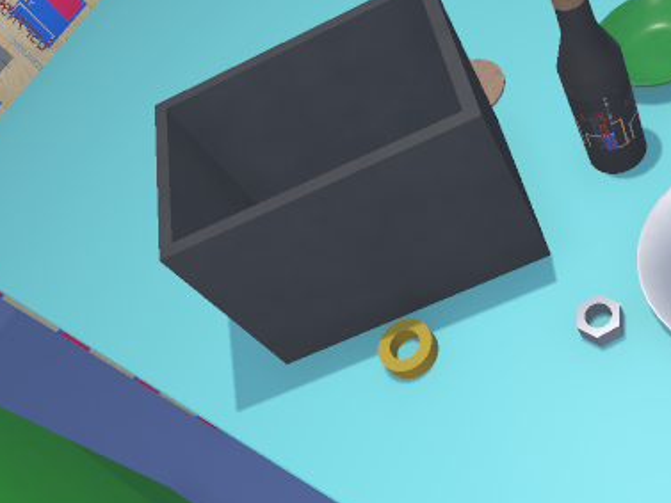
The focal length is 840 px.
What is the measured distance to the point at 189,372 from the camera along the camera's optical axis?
0.958m

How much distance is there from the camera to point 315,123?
893 millimetres

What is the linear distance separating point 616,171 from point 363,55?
28.0 cm

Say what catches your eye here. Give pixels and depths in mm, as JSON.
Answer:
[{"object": "bottle", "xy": [595, 80], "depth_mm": 727}, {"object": "bowl", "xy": [664, 34], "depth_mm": 892}, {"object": "nut", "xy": [595, 310], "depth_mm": 756}]

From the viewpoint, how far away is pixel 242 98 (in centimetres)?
85.4

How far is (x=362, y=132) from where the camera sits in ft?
2.993

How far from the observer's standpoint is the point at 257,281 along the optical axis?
782 mm

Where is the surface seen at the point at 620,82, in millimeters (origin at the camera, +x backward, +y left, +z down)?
(-740, -258, -154)

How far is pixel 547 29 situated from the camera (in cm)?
98.2

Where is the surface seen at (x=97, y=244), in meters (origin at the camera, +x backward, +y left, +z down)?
(-1.149, 0.311, -0.010)

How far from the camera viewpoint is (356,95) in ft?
2.855

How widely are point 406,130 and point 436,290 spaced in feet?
0.630

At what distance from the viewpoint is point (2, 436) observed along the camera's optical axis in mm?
1301

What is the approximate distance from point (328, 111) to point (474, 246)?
0.717 ft

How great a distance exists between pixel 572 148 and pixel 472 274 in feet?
0.602
